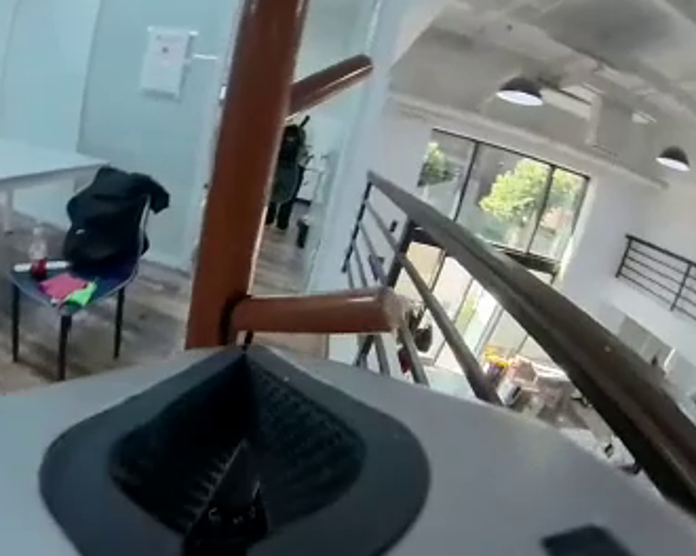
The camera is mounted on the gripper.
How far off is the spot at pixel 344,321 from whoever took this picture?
0.13 m.
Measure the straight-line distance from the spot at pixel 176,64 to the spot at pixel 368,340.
2.11 m.
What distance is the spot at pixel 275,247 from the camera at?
3.28 m.
